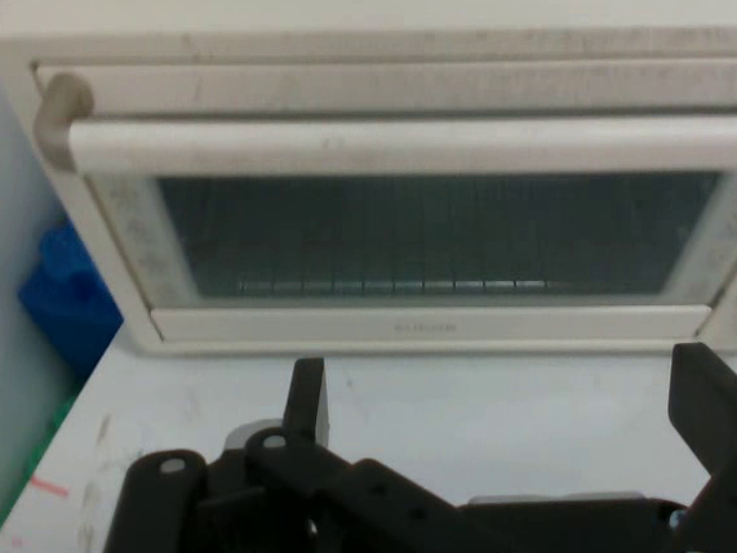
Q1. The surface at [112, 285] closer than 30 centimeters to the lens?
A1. No

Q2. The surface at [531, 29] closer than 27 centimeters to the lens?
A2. No

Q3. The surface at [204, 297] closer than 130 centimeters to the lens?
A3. Yes

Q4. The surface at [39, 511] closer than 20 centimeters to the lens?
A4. No

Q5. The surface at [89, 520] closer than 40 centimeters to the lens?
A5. No

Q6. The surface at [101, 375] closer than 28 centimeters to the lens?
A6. No

